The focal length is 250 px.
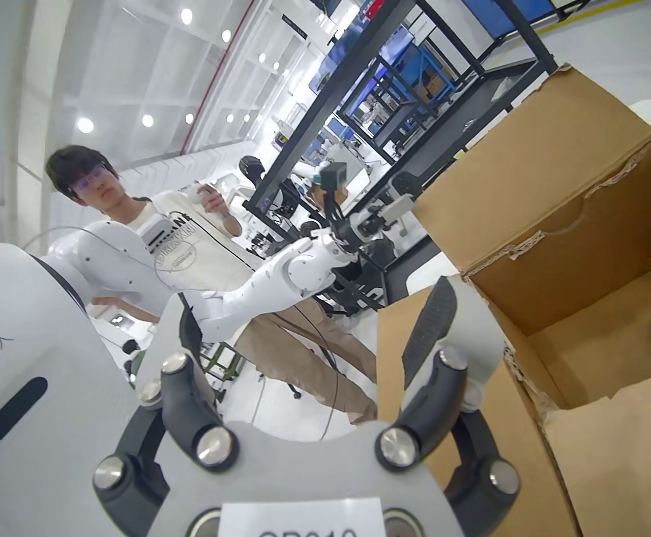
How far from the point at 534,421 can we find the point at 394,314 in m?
0.189

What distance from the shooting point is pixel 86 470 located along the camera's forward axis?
24.4 cm

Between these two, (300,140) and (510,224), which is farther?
(300,140)

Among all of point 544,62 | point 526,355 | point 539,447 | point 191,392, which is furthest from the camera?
point 544,62

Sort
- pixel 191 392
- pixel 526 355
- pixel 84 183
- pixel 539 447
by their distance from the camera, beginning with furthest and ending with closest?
pixel 84 183 → pixel 526 355 → pixel 539 447 → pixel 191 392

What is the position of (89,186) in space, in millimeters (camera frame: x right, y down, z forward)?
(-684, -244, 700)

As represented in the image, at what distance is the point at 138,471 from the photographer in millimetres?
60

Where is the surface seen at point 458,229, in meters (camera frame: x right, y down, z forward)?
(0.184, -0.049, 0.311)

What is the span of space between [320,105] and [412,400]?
656mm

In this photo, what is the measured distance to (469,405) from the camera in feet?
0.243

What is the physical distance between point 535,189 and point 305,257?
356 millimetres

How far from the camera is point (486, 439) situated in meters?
0.070

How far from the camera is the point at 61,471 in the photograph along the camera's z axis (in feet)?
0.729

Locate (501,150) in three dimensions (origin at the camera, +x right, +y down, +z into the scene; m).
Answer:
(0.224, -0.141, 0.280)

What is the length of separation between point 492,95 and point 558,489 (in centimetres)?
77.1

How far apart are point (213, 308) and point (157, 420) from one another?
517 millimetres

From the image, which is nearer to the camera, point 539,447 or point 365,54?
point 539,447

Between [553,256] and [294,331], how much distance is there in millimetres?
866

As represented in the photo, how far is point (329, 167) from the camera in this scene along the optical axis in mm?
402

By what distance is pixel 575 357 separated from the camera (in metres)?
0.265

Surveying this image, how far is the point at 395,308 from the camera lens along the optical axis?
1.131 ft

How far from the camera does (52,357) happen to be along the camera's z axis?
24.1 centimetres

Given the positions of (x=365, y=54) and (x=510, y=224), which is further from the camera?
(x=365, y=54)
